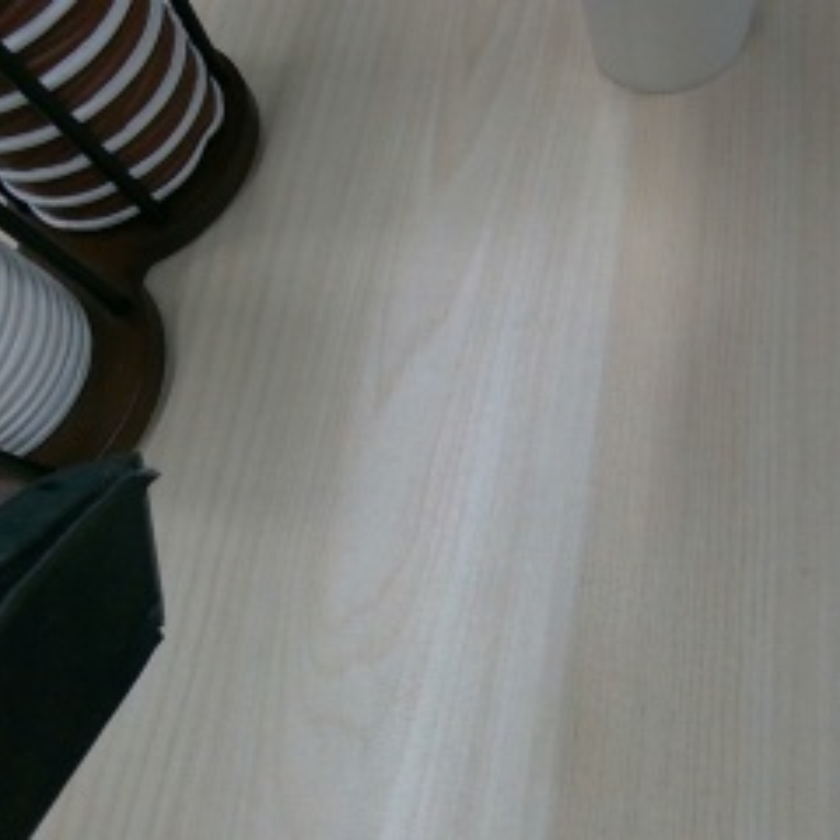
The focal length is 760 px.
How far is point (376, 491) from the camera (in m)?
0.234
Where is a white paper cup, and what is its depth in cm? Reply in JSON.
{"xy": [670, 43], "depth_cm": 24.2}
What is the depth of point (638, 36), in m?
0.242
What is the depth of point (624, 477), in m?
0.218
